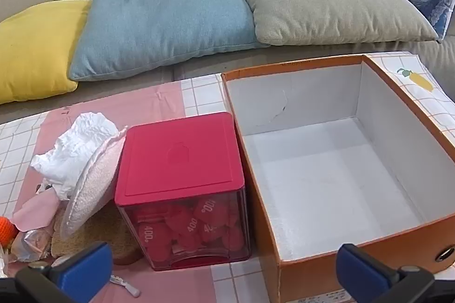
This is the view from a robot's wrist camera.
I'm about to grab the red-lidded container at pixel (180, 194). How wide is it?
It's about 11.5 cm across.
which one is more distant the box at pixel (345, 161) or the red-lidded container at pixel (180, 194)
Farther: the box
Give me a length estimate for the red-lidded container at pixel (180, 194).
Roughly 16.2 cm.
